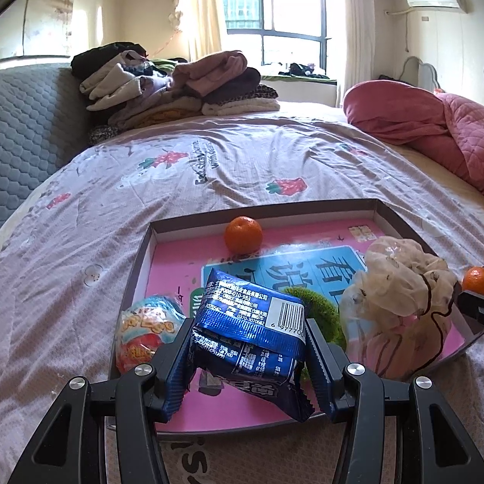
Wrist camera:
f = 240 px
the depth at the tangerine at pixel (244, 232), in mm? Maybe 239 millimeters.
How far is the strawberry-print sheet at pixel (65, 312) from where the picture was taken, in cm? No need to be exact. It's 19 centimeters away.
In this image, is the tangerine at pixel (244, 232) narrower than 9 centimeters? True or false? true
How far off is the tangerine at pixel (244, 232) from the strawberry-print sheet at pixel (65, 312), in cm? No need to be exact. Straight line: 21 centimeters.
